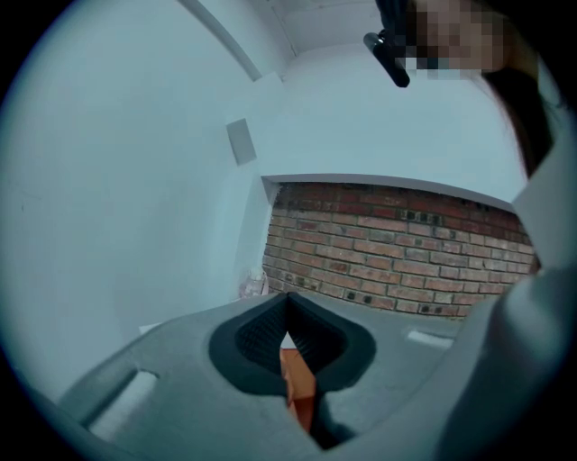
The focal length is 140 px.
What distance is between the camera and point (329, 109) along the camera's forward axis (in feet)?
1.93

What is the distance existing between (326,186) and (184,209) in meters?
0.69

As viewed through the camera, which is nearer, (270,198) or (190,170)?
(190,170)

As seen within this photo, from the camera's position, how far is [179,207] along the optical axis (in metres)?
0.46

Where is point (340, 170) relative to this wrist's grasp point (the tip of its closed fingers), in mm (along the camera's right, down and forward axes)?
(210, -299, 417)

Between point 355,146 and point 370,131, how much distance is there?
4.69 inches

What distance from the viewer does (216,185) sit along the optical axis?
1.984 feet

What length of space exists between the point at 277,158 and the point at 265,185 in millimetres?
164

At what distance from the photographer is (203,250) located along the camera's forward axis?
0.57m

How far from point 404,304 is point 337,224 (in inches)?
19.53

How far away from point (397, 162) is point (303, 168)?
40.5cm

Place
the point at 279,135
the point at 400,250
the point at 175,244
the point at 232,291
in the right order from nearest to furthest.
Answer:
the point at 175,244, the point at 400,250, the point at 232,291, the point at 279,135

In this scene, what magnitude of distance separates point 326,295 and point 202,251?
24.74 inches

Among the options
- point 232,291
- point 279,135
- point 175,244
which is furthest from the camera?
point 279,135

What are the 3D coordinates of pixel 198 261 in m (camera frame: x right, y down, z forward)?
(-0.412, 0.151, 0.553)

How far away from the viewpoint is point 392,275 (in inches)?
19.81

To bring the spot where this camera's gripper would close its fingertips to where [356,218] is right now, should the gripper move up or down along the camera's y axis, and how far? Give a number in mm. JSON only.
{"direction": "up", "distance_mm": 104}

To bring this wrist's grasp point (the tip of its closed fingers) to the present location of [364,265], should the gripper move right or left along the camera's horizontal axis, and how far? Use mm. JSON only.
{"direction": "right", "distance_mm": 341}

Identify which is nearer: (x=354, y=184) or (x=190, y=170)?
(x=190, y=170)

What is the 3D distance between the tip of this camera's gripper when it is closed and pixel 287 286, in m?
0.65

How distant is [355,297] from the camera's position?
1.818ft

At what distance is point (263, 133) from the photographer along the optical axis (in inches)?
26.38

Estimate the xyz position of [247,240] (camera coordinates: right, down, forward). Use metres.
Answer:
(-0.212, 0.062, 0.686)

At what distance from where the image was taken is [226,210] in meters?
0.68

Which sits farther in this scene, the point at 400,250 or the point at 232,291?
the point at 232,291

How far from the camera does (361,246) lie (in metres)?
0.59

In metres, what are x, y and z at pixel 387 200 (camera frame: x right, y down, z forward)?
(0.472, -0.137, 0.562)
